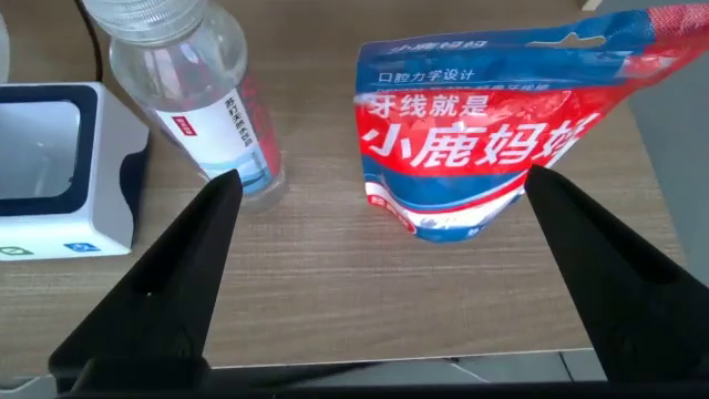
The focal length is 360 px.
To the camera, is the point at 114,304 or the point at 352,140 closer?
the point at 114,304

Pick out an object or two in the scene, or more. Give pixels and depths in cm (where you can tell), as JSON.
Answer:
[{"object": "pouch", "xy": [476, 144]}, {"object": "bottle", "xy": [195, 82], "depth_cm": 15.6}, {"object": "scanner", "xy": [50, 166]}]

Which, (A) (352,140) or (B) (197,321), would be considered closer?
(B) (197,321)

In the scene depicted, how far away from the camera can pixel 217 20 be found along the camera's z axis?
0.153 metres

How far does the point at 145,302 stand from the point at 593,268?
4.13 inches

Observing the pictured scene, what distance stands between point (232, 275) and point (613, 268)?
271 millimetres

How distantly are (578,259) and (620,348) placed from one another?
2.3 cm

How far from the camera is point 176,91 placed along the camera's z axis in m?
0.156

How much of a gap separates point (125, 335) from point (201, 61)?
4.79 inches

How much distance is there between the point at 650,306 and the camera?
71mm

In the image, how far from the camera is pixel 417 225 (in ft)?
0.953

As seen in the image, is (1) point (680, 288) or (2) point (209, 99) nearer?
(1) point (680, 288)

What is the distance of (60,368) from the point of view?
0.061 meters

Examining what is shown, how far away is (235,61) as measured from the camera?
0.533 feet

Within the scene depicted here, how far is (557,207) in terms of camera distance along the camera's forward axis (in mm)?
102

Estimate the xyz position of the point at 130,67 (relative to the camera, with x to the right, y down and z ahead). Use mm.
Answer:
(-92, -55, 149)

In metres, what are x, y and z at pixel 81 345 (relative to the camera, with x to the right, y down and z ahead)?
(-0.049, 0.028, 0.064)

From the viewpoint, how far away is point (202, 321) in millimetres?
89
